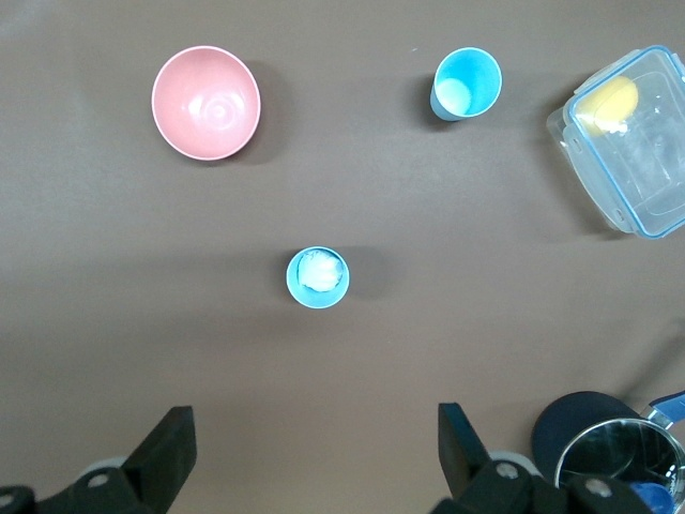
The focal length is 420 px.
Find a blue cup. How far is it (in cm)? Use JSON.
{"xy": [467, 85], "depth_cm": 54.0}
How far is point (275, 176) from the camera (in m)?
0.571
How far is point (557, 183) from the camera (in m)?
0.565
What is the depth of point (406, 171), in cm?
56.7
